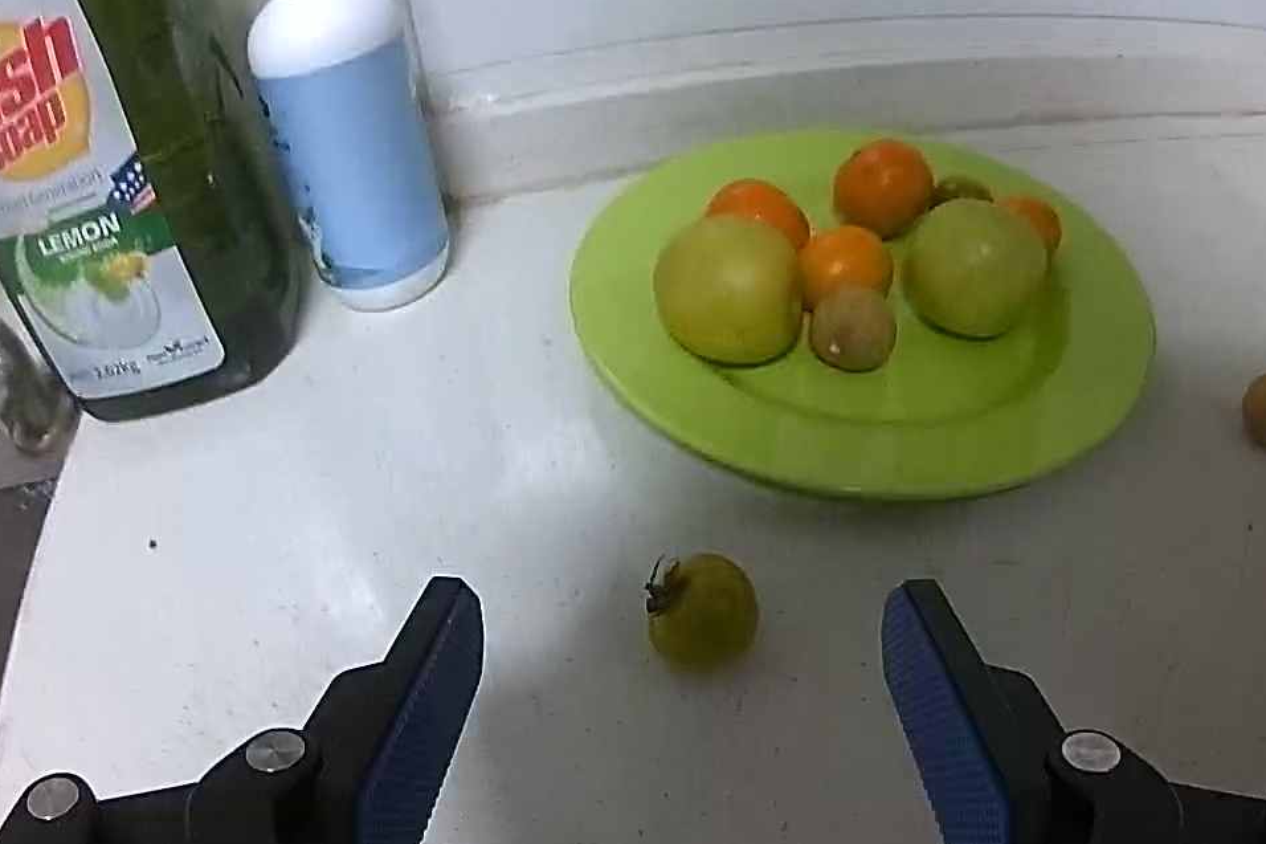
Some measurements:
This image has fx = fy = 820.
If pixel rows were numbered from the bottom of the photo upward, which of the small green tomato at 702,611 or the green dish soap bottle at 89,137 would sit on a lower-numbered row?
the small green tomato
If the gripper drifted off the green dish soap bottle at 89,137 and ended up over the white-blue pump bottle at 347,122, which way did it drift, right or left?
right
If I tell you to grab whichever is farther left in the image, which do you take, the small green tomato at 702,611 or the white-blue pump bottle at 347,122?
the white-blue pump bottle
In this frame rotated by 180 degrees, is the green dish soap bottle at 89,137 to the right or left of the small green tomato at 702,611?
right
